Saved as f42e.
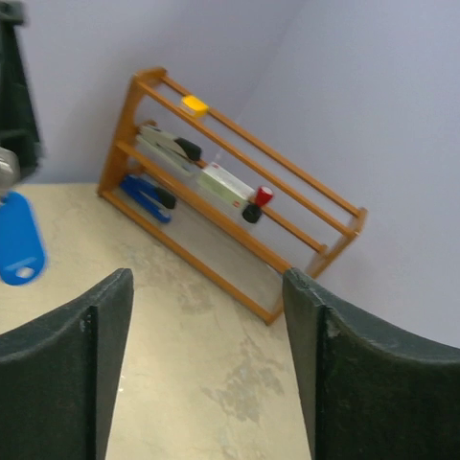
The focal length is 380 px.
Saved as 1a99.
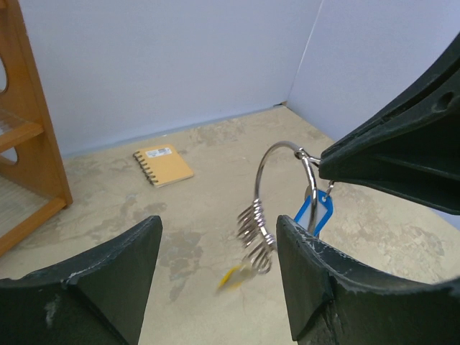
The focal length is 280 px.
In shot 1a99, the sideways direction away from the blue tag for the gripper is left.
